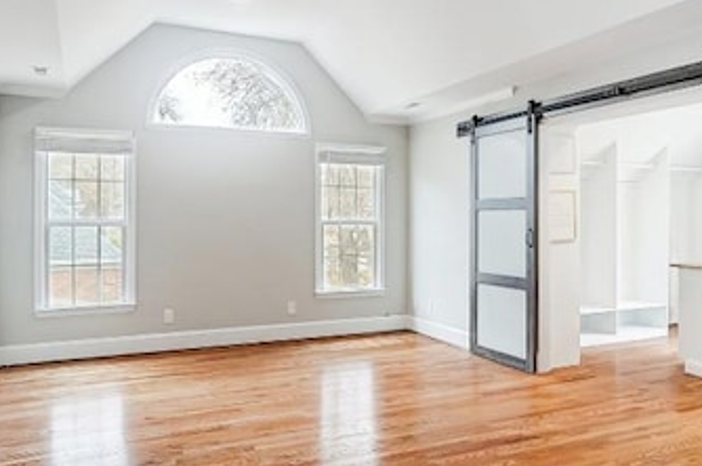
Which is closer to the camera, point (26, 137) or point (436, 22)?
point (436, 22)

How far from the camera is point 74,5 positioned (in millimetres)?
4070

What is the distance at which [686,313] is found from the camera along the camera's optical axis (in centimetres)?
533

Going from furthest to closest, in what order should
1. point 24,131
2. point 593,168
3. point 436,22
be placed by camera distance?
1. point 593,168
2. point 24,131
3. point 436,22

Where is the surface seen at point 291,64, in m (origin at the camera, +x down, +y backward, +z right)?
(-1.85, -7.07, -0.64)

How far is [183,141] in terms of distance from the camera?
6668 millimetres

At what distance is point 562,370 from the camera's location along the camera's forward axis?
17.8 ft

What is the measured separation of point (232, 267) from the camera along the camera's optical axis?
271 inches

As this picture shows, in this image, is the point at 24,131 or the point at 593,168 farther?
the point at 593,168

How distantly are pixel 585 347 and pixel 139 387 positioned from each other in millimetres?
4295

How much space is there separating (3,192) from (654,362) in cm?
620

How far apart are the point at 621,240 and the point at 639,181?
77cm

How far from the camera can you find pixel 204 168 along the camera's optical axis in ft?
22.2

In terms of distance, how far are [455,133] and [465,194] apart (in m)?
0.68

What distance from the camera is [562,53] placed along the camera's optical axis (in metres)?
4.49

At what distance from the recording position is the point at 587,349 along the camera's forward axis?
250 inches

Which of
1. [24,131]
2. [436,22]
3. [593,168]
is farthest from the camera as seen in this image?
[593,168]

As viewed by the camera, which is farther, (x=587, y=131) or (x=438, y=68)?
(x=587, y=131)

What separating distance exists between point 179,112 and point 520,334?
13.4 ft

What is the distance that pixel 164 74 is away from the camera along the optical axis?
6602mm

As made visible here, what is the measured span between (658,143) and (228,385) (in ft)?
18.7

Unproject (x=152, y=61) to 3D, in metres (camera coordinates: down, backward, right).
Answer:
(-1.71, -6.55, -1.96)

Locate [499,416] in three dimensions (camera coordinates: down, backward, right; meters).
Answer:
(1.24, -4.21, 1.00)
